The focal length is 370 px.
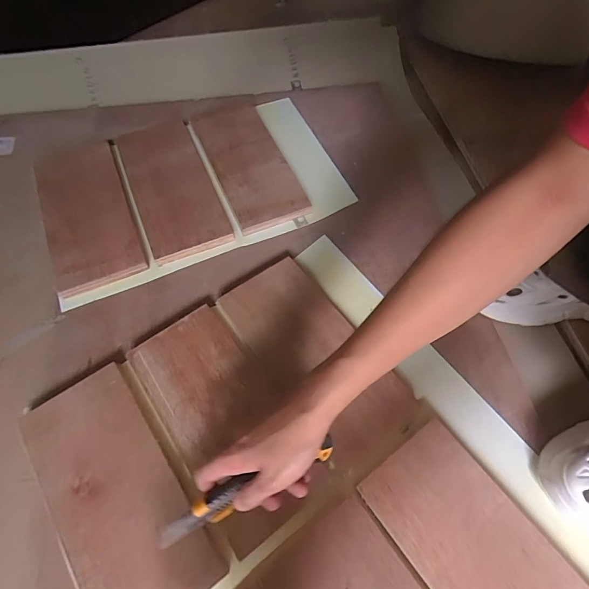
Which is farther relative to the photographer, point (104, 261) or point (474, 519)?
point (104, 261)

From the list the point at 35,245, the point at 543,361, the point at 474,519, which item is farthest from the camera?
the point at 35,245

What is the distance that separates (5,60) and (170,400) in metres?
0.71

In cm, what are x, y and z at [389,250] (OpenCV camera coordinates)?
(14.4, -6.8, 56.8)

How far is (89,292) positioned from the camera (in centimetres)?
51.3

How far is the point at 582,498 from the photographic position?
36.4 cm

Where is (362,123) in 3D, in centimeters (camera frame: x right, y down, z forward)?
(12.9, -32.4, 70.8)

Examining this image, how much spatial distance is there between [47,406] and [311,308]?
0.33m

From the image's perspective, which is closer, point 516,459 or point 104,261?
point 516,459

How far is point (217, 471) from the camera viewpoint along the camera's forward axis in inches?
12.87

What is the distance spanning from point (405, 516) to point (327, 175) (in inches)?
18.98

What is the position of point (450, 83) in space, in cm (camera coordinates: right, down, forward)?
(30.8, -41.9, 74.1)

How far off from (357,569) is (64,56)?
91.8cm

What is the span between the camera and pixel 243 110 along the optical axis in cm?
68.7

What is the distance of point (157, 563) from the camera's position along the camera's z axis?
35.8 centimetres

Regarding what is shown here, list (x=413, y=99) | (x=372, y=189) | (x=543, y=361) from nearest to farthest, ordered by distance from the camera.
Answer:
(x=543, y=361)
(x=372, y=189)
(x=413, y=99)

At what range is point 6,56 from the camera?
2.232 ft

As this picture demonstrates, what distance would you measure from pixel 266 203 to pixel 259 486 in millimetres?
400

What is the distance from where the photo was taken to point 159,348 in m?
0.46

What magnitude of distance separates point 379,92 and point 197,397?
2.249 feet

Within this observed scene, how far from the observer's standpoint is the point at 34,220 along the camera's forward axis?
557 mm

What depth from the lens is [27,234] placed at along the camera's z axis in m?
0.55

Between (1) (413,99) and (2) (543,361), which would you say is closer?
(2) (543,361)
